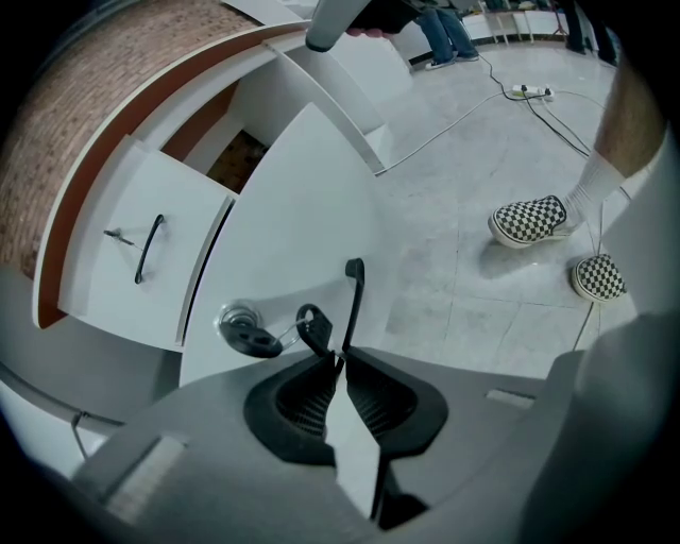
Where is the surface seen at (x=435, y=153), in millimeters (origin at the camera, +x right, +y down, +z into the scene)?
(409, -507, 553)

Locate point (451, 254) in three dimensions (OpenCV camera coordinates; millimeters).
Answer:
(317, -43, 411)

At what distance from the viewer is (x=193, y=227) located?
210 millimetres

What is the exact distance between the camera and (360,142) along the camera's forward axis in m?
0.584

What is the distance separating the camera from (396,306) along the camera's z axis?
0.452 m

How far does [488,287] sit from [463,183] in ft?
1.231

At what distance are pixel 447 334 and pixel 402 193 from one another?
518 millimetres

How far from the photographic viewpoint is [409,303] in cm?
43.5

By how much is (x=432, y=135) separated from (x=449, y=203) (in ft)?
1.534

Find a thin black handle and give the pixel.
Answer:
[355, 292]

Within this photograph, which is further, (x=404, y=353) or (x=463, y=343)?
(x=404, y=353)

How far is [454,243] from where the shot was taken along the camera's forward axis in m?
0.414

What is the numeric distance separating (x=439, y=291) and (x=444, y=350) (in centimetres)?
15.6

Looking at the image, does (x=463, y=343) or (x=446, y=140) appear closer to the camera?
(x=463, y=343)

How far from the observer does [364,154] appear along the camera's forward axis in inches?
24.97

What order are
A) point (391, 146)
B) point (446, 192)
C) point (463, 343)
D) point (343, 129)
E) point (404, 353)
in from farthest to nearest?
point (391, 146) → point (343, 129) → point (446, 192) → point (404, 353) → point (463, 343)

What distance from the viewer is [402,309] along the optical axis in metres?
0.440

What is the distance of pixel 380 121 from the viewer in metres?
0.691
